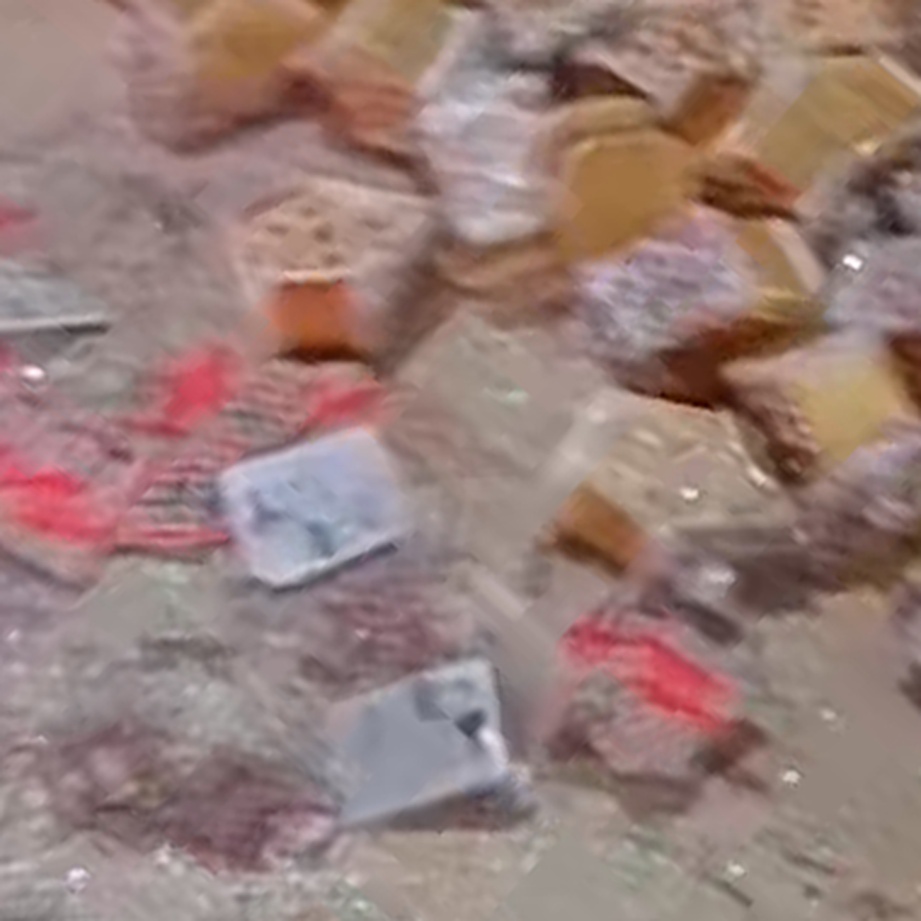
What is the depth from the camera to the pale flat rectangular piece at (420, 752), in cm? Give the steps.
Edge pixels: (332, 768), (500, 717)
Physical size parallel to the image plane ~ 5.8 cm
Apparent size = sqrt((500 - 332)**2 + (768 - 717)**2) = 176 px
Focal length ~ 1730 px
Distance from the camera = focal length * physical size / apparent size = 1730 * 5.8 / 176 = 57.0 cm
